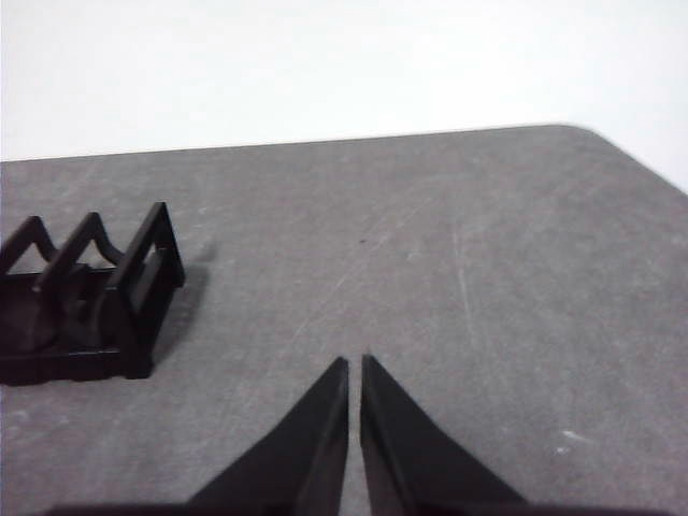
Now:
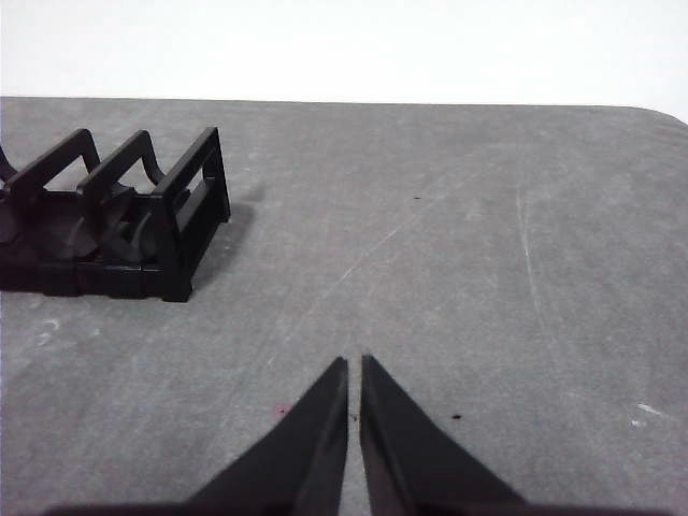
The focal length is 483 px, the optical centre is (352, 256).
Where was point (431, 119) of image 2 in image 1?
[372, 154]
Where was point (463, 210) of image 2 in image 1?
[405, 250]
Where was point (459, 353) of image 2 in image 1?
hidden
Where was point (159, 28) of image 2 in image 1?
[98, 87]
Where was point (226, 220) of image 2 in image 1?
[181, 285]
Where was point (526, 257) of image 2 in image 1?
[463, 294]
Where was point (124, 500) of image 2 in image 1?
out of view
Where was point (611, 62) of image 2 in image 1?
[532, 87]
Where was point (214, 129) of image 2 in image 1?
[162, 204]
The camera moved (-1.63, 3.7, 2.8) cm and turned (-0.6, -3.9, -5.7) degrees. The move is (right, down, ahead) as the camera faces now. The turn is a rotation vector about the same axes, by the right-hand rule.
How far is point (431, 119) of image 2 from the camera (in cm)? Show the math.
In image 1: (372, 154)
Lens distortion: small
Corrected for the turn = (372, 154) rotated by (0.6, 3.9, 5.7) degrees = (416, 152)
Disparity in y = 152 − 119 = 33 px
Pixels from centre = 152 − 256 = -104 px
Depth = (focal length × move down − pixels from centre × move ahead) ÷ disparity = (483 × 3.7 − (-104) × 2.8) ÷ 33 = (1787.1 − (-291.2)) ÷ 33 = 2078.3 ÷ 33 = 63.0 cm
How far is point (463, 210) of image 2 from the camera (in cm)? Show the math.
In image 1: (405, 250)
Lens distortion: small
Corrected for the turn = (405, 250) rotated by (0.6, 3.9, 5.7) degrees = (439, 252)
Disparity in y = 252 − 210 = 42 px
Pixels from centre = 252 − 256 = -4 px
Depth = (focal length × move down − pixels from centre × move ahead) ÷ disparity = (483 × 3.7 − (-4) × 2.8) ÷ 42 = (1787.1 − (-11.2)) ÷ 42 = 1798.3 ÷ 42 = 42.8 cm
